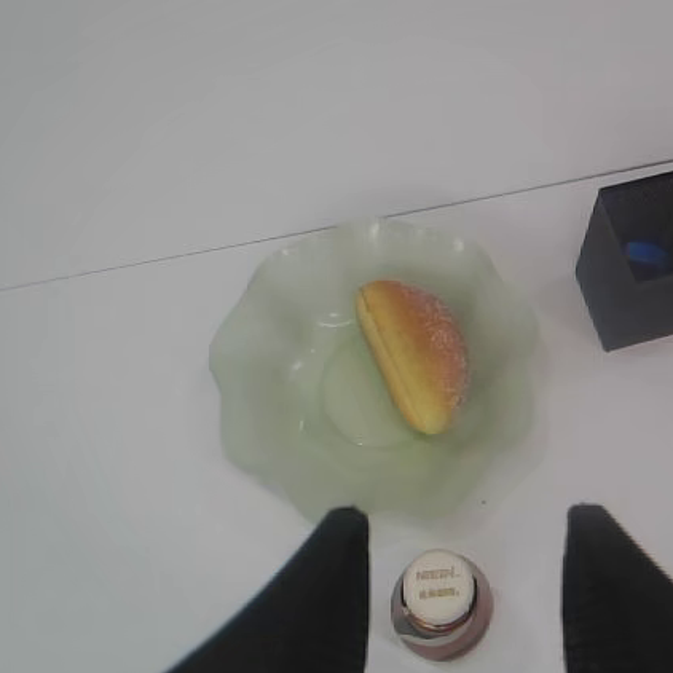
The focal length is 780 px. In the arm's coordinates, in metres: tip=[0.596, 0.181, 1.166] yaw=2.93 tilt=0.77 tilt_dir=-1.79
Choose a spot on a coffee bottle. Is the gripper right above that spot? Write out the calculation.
Coffee bottle: at (440, 603)
Spot straight below the gripper: (453, 655)
Error right in the image ~ -0.006 m
Error up in the image ~ 0.018 m
Image right, in the arm's axes = (cos(yaw), sin(yaw)) = (cos(2.93), sin(2.93)) = (-0.978, 0.210)
Image up, in the arm's axes = (-sin(yaw), cos(yaw)) = (-0.210, -0.978)
Move = error right * image right + error up * image up = -0.006 * (-0.978, 0.210) + 0.018 * (-0.210, -0.978) = (0.002, -0.019) m
New position = tip + move = (0.596, 0.181) + (0.002, -0.019) = (0.598, 0.162) m
Length of the move = sqrt(0.002**2 + (-0.019)**2) = 0.019 m
Lined up (within 0.02 m)? 0.019 < 0.02, so yes
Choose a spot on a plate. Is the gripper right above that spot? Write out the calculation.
Plate: at (260, 383)
Spot straight below the gripper: (453, 655)
Error right in the image ~ -0.130 m
Error up in the image ~ 0.173 m
Image right, in the arm's axes = (cos(yaw), sin(yaw)) = (cos(2.93), sin(2.93)) = (-0.978, 0.210)
Image up, in the arm's axes = (-sin(yaw), cos(yaw)) = (-0.210, -0.978)
Move = error right * image right + error up * image up = -0.130 * (-0.978, 0.210) + 0.173 * (-0.210, -0.978) = (0.091, -0.196) m
New position = tip + move = (0.596, 0.181) + (0.091, -0.196) = (0.687, -0.015) m
Length of the move = sqrt(0.091**2 + (-0.196)**2) = 0.216 m
Lined up (within 0.02 m)? 0.216 >= 0.02, so no
